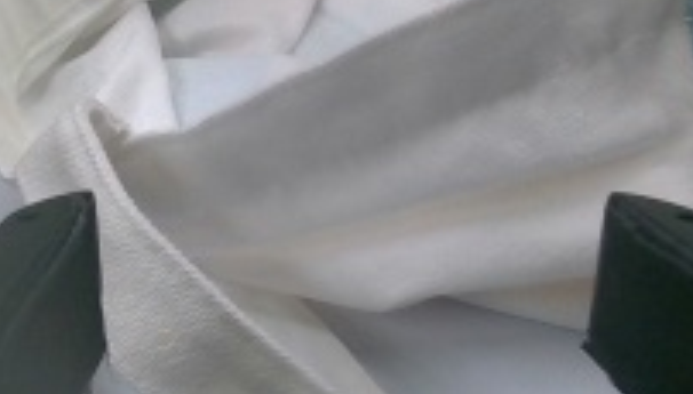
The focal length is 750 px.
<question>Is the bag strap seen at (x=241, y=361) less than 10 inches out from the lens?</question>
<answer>yes</answer>
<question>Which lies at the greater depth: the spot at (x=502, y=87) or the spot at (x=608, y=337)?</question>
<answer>spot at (x=502, y=87)</answer>
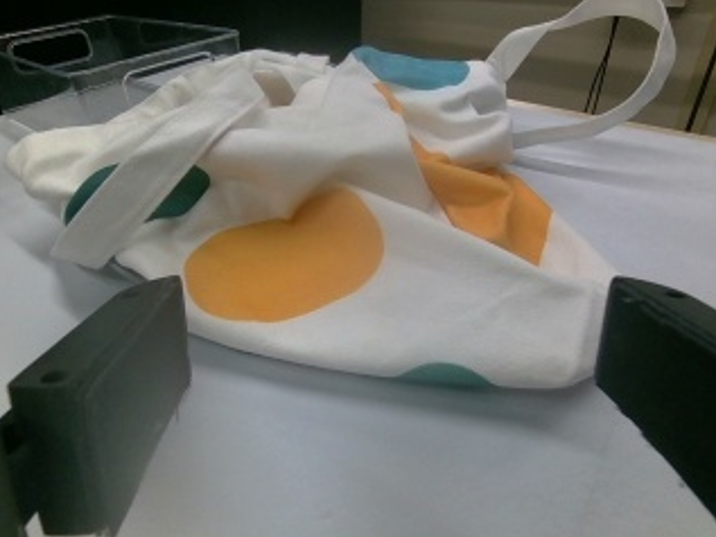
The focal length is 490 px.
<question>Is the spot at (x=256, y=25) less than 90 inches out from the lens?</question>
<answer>yes</answer>
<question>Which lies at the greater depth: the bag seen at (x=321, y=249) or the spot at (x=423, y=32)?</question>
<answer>spot at (x=423, y=32)</answer>
